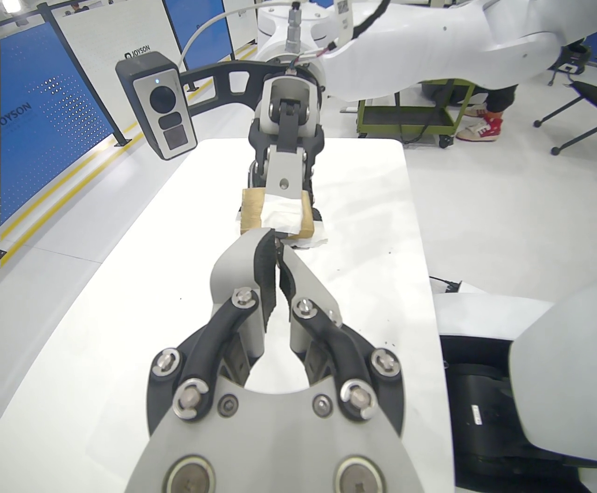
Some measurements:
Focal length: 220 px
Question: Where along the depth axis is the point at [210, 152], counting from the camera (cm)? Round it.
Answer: 64 cm, roughly.

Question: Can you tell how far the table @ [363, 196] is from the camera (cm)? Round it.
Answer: Around 47 cm.

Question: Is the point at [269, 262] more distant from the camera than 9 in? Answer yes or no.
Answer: no

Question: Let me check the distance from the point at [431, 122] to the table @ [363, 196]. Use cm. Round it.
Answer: Estimated: 153 cm.

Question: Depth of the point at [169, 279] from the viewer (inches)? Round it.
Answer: Depth: 15 in.

